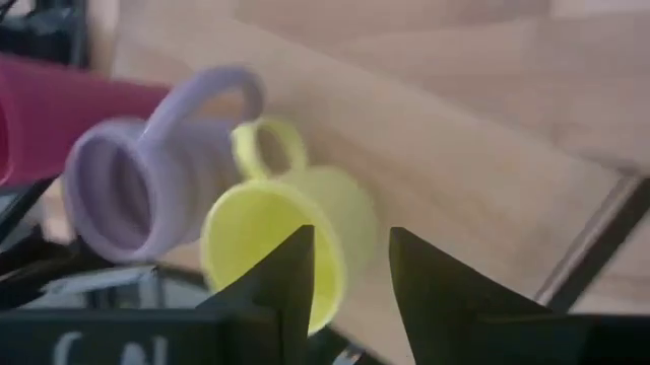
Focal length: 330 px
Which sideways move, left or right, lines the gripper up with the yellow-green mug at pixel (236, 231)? left
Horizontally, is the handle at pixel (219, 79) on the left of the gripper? yes
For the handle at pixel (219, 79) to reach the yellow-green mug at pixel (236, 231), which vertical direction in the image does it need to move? down
